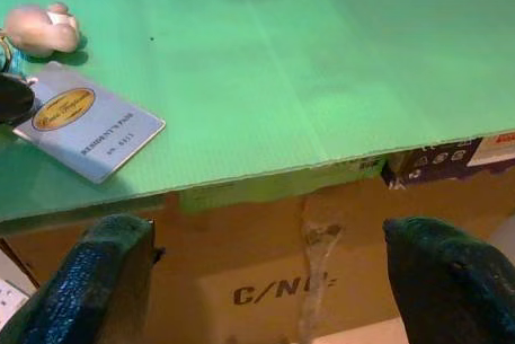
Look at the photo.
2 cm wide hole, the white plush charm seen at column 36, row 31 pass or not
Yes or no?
no

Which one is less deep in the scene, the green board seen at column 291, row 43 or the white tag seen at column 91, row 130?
white tag

